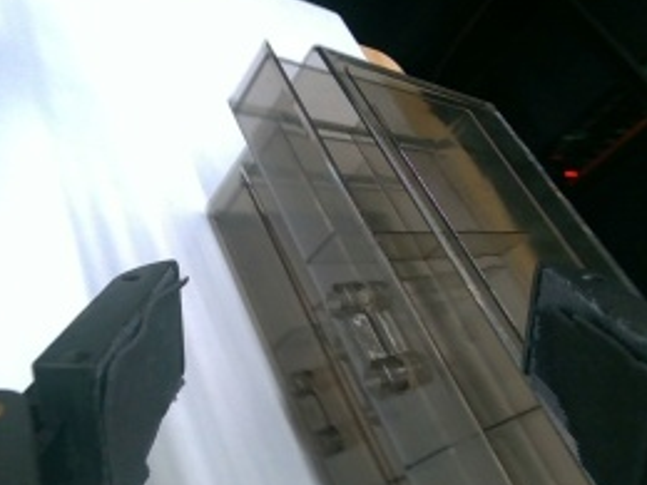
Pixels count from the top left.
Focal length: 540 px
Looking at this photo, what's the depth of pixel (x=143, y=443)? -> 80 mm
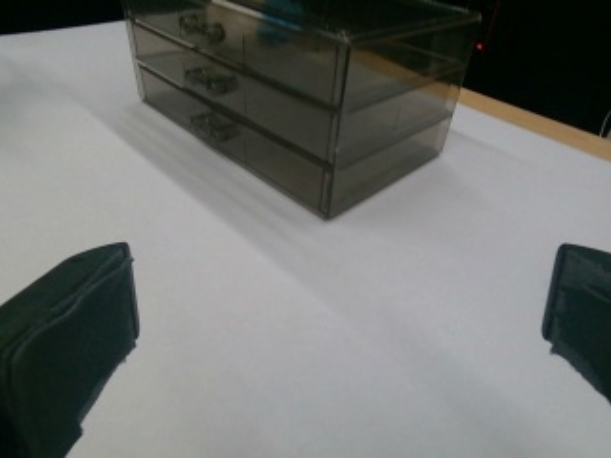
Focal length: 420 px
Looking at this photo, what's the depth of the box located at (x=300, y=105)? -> 232 mm
